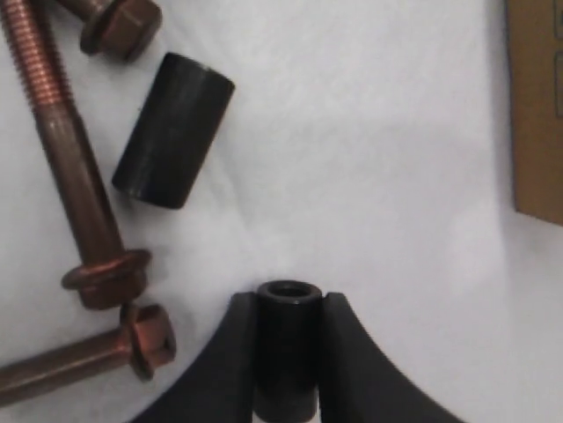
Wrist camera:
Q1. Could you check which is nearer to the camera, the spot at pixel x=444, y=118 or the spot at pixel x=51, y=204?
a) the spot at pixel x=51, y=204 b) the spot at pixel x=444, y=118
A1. a)

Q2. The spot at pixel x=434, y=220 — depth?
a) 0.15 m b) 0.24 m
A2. a)

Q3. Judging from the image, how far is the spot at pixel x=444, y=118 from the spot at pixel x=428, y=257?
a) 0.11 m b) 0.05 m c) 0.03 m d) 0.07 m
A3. b)

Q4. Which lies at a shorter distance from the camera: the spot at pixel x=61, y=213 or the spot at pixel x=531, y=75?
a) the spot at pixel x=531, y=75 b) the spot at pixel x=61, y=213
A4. b)

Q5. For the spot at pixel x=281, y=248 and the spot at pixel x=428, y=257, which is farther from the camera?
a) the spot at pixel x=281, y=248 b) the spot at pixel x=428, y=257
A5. b)

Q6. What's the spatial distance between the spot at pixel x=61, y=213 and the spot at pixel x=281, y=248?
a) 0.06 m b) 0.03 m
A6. a)

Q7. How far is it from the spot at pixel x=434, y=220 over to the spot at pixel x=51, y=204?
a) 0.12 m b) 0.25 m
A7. a)

